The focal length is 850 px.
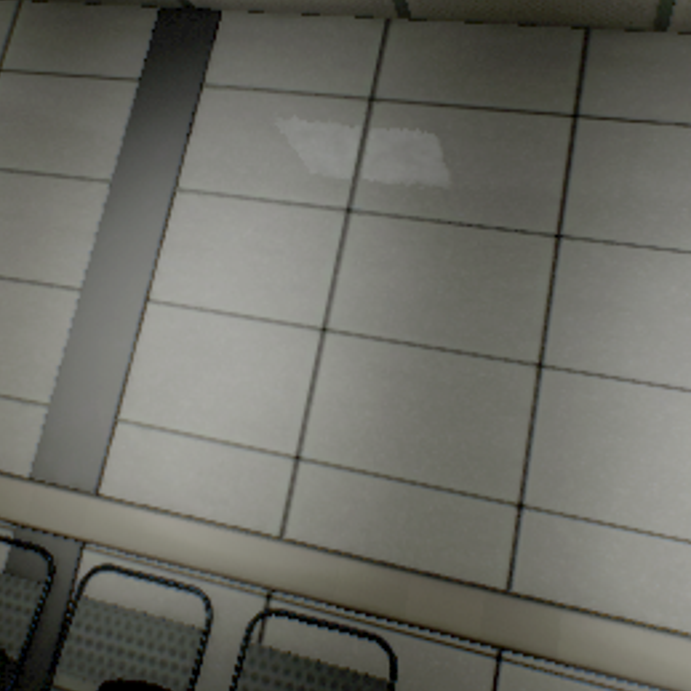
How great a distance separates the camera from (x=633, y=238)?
10.1 feet

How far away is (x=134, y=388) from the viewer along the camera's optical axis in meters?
3.44

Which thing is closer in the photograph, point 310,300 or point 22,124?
point 310,300

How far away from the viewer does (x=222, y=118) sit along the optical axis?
356 cm

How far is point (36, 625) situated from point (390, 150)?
87.4 inches

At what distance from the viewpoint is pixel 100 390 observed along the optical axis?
11.3ft

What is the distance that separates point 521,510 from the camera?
3030 mm

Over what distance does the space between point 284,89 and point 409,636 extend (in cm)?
217

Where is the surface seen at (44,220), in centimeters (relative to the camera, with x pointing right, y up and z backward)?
(-132, 56, -368)

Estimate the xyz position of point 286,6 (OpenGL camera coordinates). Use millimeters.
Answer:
(-252, 1459, -3492)

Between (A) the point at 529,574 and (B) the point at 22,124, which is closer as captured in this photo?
(A) the point at 529,574

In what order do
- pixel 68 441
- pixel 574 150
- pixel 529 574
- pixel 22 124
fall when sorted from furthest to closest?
pixel 22 124 → pixel 68 441 → pixel 574 150 → pixel 529 574

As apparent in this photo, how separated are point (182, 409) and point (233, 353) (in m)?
0.29

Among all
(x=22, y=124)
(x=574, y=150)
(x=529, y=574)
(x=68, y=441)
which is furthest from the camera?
(x=22, y=124)

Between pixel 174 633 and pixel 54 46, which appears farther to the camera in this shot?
pixel 54 46

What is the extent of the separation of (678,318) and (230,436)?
1688 millimetres

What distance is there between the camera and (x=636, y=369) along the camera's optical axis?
9.89ft

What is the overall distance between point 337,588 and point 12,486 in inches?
53.4

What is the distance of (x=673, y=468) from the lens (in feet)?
9.64

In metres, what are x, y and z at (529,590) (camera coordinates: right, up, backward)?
(0.61, -0.79, -2.98)

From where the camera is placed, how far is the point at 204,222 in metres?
3.50

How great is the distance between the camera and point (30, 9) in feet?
12.8

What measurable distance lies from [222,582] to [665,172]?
7.24ft
